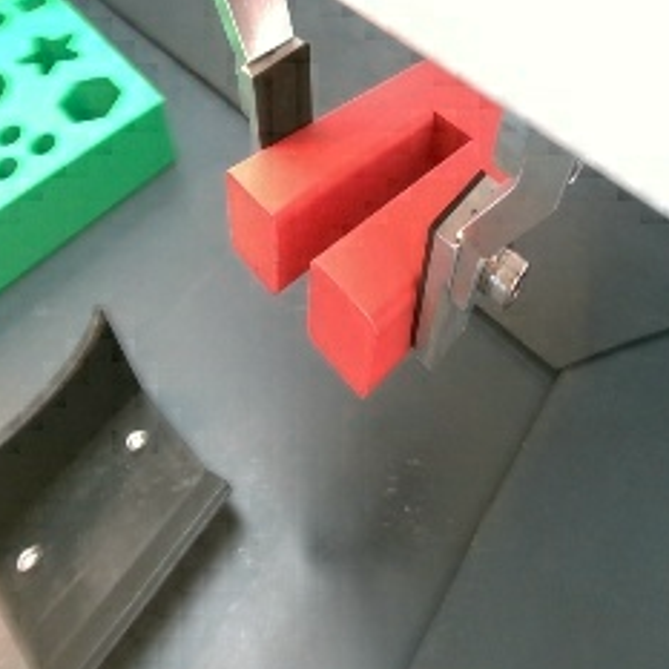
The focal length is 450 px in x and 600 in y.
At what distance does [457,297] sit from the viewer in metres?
0.117

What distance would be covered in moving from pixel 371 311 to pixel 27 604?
0.849 feet

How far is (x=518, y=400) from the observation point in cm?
32.2

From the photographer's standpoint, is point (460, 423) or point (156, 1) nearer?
point (460, 423)

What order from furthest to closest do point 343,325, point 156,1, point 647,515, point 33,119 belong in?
point 156,1 > point 33,119 > point 647,515 > point 343,325

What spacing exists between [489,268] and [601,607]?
0.544ft

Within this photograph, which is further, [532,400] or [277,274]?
[532,400]

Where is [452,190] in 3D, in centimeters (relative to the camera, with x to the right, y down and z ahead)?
(3.8, -3.5, 14.5)

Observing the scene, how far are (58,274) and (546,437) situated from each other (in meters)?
0.383

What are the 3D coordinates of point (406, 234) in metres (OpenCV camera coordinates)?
(0.021, -0.023, 0.134)

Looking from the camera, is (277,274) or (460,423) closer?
(277,274)

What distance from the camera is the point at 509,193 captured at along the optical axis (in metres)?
0.100

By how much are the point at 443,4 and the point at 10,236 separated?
382 mm

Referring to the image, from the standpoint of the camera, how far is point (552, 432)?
0.290 metres

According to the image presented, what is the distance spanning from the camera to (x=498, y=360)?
0.336m

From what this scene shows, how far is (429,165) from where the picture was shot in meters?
0.179

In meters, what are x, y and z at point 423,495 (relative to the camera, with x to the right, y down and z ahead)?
(0.058, 0.079, 0.292)

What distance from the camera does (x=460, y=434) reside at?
31.0cm

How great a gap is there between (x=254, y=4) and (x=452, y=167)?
0.243 feet

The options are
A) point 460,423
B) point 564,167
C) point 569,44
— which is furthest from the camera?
point 460,423

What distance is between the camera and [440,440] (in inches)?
12.14

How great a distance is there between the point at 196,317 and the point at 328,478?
14.2 cm

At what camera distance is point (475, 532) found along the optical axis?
0.282m
